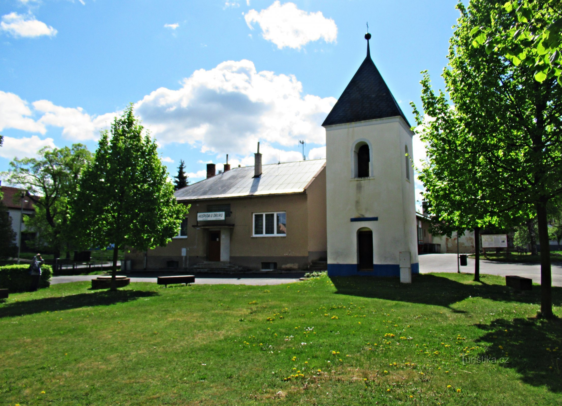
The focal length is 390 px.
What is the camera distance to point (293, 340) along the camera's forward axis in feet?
25.6

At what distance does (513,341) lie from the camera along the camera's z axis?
7559mm

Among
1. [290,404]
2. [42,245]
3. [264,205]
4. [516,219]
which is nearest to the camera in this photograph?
[290,404]

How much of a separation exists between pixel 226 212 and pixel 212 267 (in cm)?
428

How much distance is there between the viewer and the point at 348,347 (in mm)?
7234

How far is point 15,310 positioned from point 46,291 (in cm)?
601

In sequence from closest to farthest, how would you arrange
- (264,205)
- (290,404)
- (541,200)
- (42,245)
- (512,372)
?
(290,404) < (512,372) < (541,200) < (264,205) < (42,245)

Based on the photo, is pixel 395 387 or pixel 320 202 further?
pixel 320 202

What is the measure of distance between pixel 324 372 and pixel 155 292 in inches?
478

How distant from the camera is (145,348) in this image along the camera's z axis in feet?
24.9

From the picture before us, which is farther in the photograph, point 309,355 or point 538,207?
point 538,207

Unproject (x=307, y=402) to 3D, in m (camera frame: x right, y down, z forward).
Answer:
(0.34, 2.49, 4.91)

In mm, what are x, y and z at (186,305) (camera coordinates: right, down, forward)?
(-3030, 3295, 12680)

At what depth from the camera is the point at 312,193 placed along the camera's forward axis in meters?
27.5

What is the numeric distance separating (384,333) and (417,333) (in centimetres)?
68

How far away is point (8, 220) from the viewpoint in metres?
44.9

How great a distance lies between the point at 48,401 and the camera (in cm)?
521

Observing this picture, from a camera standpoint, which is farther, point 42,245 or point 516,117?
point 42,245

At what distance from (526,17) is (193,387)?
6440 mm

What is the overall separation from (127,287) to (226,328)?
1146 centimetres

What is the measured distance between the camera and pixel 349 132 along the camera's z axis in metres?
21.2

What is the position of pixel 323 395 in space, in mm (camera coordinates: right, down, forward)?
(549, 2499, 5102)

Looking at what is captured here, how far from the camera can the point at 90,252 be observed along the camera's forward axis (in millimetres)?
39000
